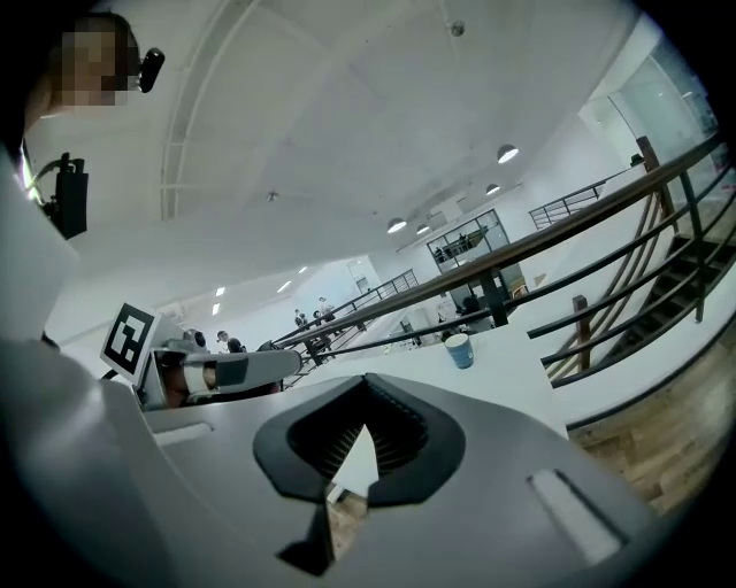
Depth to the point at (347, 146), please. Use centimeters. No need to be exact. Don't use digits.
Two hundred fifty-seven centimetres.
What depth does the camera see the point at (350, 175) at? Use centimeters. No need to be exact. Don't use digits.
Three hundred eighteen centimetres.
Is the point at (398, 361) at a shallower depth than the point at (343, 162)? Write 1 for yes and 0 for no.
1
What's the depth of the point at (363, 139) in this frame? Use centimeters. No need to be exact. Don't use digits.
Two hundred fifty-seven centimetres.
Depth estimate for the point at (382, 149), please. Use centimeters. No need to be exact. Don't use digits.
Two hundred ninety-six centimetres.
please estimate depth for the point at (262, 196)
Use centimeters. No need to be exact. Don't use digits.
Two hundred forty-nine centimetres.
